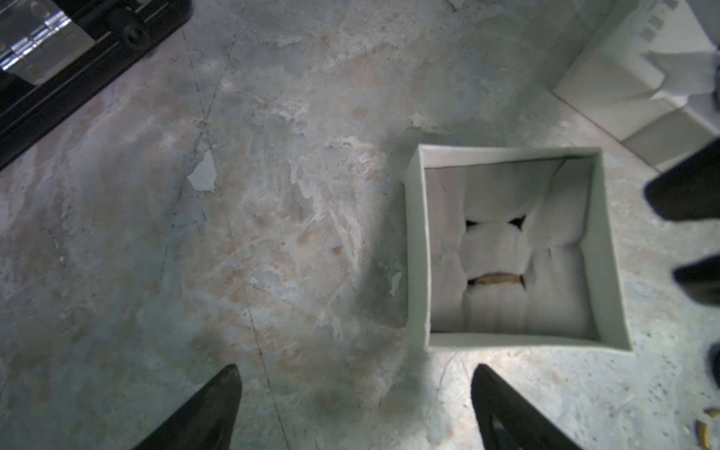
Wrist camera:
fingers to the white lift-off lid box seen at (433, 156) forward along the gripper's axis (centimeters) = 4.5
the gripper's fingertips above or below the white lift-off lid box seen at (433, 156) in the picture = below
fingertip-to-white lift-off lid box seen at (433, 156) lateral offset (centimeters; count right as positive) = +3.3
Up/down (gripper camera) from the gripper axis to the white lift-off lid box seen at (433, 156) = up
